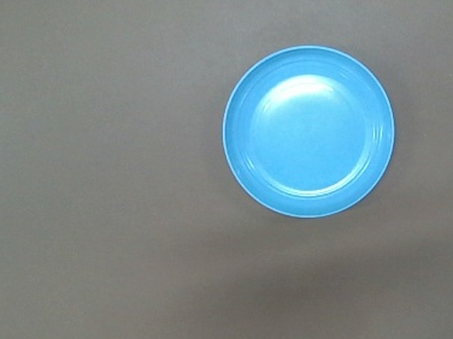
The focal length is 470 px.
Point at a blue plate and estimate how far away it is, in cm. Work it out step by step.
Location: (310, 119)
Edges: (223, 131), (393, 131)
Apparent span = 393 - 223 = 170 px
Actual span ≈ 19.5 cm
Distance = focal length · actual span / apparent span = 470 · 19.5 / 170 = 53.9 cm
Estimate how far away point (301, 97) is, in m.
0.547
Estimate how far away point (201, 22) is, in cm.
54.1
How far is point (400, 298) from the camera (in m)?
0.597
